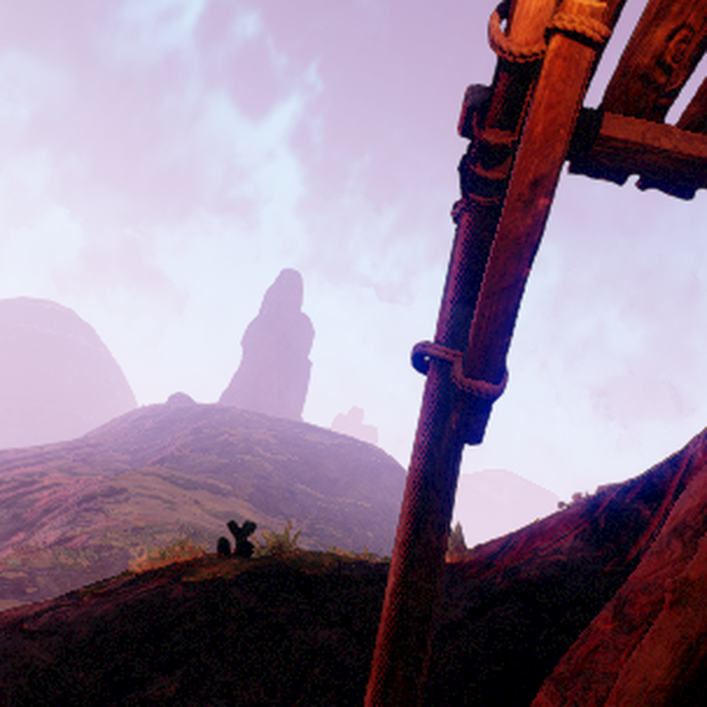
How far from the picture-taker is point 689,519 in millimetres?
4335

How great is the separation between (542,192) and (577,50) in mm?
605

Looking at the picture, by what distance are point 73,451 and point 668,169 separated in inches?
3195

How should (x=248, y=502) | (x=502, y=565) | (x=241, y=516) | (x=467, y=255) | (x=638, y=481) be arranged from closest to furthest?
(x=467, y=255)
(x=502, y=565)
(x=638, y=481)
(x=241, y=516)
(x=248, y=502)

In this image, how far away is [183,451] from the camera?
7372cm

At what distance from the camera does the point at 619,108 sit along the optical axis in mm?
3660

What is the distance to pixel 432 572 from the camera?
3.62m

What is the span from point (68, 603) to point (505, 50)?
592 centimetres

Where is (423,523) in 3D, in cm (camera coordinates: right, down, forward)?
(35, 80, 367)

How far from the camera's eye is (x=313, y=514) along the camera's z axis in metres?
67.6

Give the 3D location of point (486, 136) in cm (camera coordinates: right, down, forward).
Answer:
(67, -108, 358)

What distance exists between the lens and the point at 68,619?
20.8 ft

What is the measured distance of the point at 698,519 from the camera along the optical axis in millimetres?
4223

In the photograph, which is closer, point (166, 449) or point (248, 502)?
point (248, 502)

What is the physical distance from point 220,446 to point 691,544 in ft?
244

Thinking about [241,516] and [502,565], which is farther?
[241,516]

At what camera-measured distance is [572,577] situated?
6.20m

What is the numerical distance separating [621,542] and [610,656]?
9.01ft

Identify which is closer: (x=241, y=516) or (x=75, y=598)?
(x=75, y=598)

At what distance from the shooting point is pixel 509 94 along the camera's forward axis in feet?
10.8

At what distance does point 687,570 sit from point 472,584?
2.97 m

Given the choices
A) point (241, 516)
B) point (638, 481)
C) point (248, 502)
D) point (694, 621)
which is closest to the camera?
point (694, 621)

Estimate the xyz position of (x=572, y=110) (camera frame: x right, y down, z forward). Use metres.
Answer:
(0.93, -1.03, 3.01)
